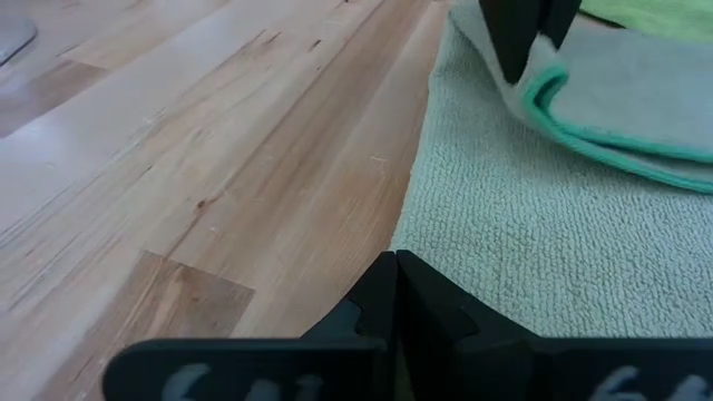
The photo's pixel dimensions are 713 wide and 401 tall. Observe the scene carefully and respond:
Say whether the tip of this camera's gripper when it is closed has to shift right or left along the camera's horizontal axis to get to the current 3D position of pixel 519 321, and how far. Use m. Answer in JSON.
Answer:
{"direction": "right", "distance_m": 0.035}

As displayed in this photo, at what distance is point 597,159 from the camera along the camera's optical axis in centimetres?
14.4

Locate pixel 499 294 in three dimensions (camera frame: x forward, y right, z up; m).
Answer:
(0.106, 0.041, -0.027)

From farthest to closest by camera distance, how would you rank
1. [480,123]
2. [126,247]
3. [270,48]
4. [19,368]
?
1. [270,48]
2. [480,123]
3. [126,247]
4. [19,368]

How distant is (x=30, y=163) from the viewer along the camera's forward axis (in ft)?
0.461

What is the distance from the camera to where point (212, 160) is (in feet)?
0.482

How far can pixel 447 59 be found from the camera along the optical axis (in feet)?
0.641

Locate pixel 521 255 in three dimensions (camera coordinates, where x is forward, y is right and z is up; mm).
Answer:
(116, 52, -17)

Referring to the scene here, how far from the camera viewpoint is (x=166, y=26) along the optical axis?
0.227 metres

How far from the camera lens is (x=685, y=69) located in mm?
196

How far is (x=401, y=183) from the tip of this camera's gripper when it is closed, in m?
0.044

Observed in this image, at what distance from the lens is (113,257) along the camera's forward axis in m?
0.115

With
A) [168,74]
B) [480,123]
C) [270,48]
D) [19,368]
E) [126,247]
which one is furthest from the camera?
[270,48]

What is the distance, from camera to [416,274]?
0.282ft

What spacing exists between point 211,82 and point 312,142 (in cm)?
7.2

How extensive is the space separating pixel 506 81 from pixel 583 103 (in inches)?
2.42

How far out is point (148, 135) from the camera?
0.155 metres

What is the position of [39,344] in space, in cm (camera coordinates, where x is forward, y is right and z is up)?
(9.6, -8.6, -3.8)

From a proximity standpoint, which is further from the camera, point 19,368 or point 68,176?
point 68,176

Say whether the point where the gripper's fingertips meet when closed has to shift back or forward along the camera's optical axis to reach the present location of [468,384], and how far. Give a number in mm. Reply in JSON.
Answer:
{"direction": "back", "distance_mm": 58}

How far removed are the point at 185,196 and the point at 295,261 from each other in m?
0.051

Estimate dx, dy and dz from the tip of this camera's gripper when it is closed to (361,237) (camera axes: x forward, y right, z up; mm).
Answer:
(16, -10, 7)

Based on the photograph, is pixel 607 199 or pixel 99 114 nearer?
pixel 607 199

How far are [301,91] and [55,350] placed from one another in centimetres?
14.1

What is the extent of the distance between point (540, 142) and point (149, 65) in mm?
203

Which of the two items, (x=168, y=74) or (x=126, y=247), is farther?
(x=168, y=74)

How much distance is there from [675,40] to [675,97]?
71 mm
